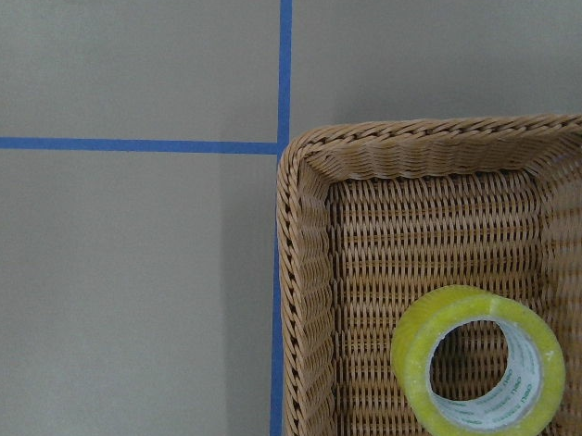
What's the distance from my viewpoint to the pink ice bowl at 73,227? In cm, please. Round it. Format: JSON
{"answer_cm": null}

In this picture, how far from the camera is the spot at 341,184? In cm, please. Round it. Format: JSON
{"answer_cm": 35}

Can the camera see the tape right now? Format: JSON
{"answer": true}

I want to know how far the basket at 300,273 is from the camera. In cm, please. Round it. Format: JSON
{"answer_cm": 30}

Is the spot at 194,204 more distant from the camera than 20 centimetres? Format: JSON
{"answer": true}

